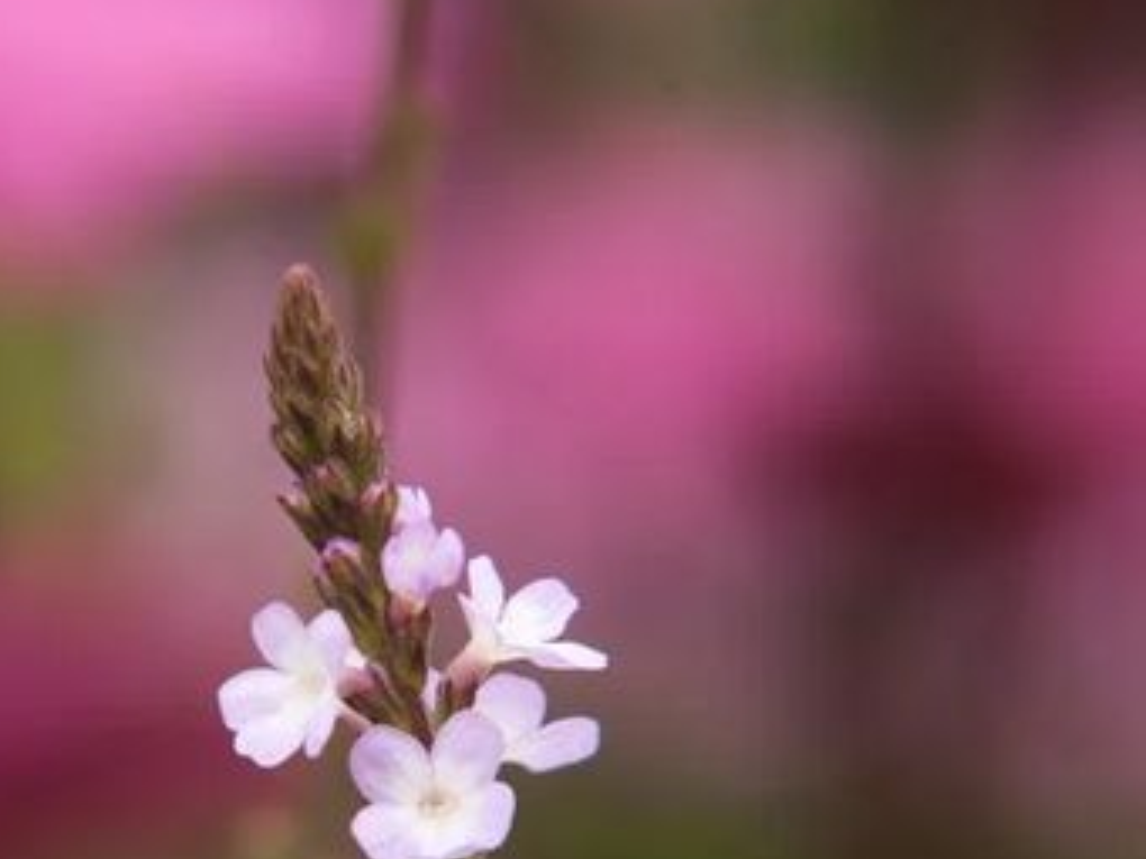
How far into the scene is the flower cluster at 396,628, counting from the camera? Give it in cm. Around 16.4 cm.
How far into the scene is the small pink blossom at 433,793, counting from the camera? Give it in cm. Around 15.9 cm.
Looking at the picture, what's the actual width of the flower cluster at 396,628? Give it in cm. Around 1.0 cm.
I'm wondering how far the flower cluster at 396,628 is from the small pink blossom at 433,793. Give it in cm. Around 0.6 cm.
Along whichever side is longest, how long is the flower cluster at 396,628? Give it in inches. Around 0.7 in.
